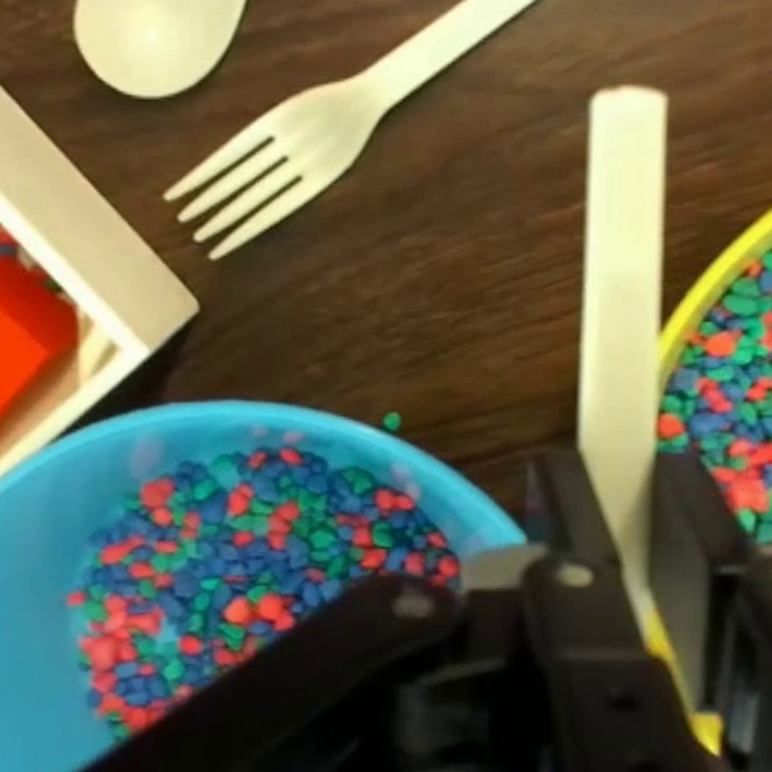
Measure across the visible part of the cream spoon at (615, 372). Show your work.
Physical size ≈ 1.2 cm
Opposite edges: (579, 372), (658, 372)
Size in pixels = 658 - 579 = 79 px
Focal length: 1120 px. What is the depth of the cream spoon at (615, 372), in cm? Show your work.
Depth = focal length * physical size / size in pixels = 1120 * 1.2 / 79 = 17.0 cm
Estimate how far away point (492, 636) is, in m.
0.125
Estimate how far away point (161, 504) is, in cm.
32.2
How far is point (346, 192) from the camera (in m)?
0.307
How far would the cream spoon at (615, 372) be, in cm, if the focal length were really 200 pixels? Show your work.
Depth = focal length * physical size / size in pixels = 200 * 1.2 / 79 = 3.0 cm
